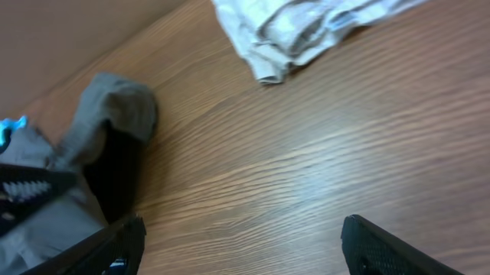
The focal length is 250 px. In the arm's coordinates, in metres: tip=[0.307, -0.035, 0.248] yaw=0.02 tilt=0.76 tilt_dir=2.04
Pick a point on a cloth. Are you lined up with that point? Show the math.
Cloth: at (281, 30)
Where the gripper would land if it went straight down: (317, 206)
Offset right in the image ≈ -0.028 m
Offset up in the image ≈ 0.236 m
Image right, in the arm's axes = (cos(yaw), sin(yaw)) = (cos(0.02), sin(0.02)) = (1.000, 0.020)
Image up, in the arm's axes = (-sin(yaw), cos(yaw)) = (-0.020, 1.000)
Move = offset right × image right + offset up × image up = -0.028 × (1.000, 0.020) + 0.236 × (-0.020, 1.000) = (-0.033, 0.235) m
Target = tip + move = (0.307, -0.035) + (-0.033, 0.235) = (0.274, 0.200) m
Distance to move = √((-0.033)² + 0.235²) = 0.237 m
Lined up (within 0.02 m)? 0.237 ≥ 0.02, so no
